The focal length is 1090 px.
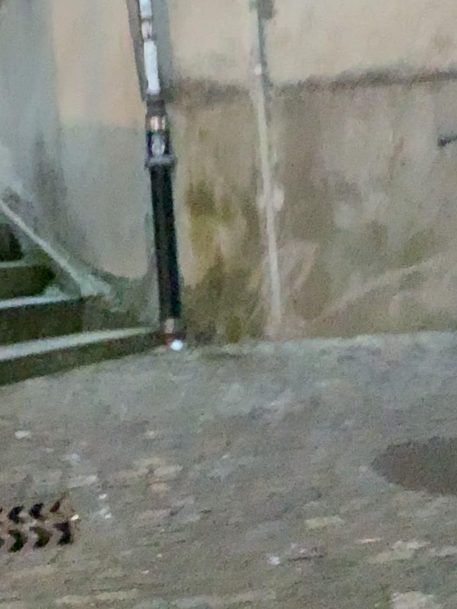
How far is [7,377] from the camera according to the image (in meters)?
4.38

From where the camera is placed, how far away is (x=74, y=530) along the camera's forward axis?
247 cm

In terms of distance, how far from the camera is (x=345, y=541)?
223 cm

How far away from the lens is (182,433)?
10.9ft

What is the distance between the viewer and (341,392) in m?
3.77

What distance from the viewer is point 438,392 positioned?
12.0 ft

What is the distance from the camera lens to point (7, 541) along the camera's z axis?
7.97 ft
